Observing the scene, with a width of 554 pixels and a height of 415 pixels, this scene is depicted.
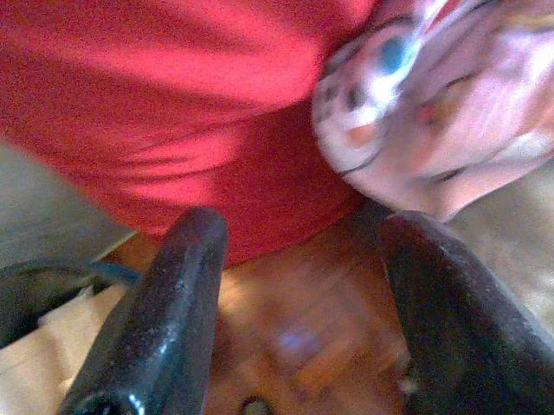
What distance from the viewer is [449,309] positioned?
0.221 feet

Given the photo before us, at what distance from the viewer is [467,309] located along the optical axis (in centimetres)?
6.3

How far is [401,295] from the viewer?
0.299ft

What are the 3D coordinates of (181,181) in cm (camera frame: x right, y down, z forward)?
(-7.8, -2.1, 28.7)

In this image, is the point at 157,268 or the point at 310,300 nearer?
the point at 157,268

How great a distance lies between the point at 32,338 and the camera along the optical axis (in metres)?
0.453

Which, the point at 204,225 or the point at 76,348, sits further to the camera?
the point at 76,348

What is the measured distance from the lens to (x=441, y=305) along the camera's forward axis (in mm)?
70

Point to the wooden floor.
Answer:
(303, 345)

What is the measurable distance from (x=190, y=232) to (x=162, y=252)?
0.010m

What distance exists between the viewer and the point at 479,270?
0.068 metres

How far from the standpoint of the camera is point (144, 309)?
2.36 inches

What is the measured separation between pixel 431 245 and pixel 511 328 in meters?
0.023

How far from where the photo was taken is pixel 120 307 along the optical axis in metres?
0.062

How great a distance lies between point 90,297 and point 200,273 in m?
0.478

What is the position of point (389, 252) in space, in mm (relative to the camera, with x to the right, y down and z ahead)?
(32, 13, 98)

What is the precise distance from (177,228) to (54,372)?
50.7 centimetres

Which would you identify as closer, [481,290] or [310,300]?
[481,290]
